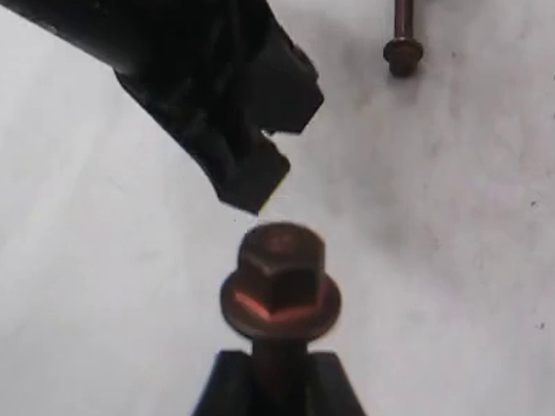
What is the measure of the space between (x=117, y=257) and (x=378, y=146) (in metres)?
0.159

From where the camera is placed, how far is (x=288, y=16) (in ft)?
1.189

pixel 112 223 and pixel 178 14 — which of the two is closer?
pixel 178 14

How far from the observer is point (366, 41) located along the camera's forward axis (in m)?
0.339

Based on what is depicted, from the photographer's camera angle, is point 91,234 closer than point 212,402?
No

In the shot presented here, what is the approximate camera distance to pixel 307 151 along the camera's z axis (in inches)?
13.52

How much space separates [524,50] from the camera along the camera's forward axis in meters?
0.304

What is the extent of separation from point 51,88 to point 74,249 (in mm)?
99

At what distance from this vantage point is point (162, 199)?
1.244 feet

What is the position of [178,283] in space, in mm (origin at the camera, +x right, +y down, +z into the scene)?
(-52, 39, 369)

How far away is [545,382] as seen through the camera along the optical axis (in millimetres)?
282

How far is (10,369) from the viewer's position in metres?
0.411

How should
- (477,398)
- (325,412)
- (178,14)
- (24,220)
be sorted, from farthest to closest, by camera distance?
(24,220), (477,398), (178,14), (325,412)

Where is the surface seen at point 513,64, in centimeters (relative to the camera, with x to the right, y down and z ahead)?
(10.3, -6.3, 30.5)

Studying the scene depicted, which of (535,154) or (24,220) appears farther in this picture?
(24,220)

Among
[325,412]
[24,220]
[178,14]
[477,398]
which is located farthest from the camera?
[24,220]

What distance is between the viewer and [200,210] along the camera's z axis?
1.207ft

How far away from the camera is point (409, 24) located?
327 millimetres

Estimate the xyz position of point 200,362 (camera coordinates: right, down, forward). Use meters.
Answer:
(-0.038, 0.077, 0.357)

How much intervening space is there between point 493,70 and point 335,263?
0.112m

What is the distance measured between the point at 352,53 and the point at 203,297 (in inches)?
5.63

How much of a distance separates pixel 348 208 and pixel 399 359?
0.072m

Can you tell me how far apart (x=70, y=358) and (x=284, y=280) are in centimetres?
32.6
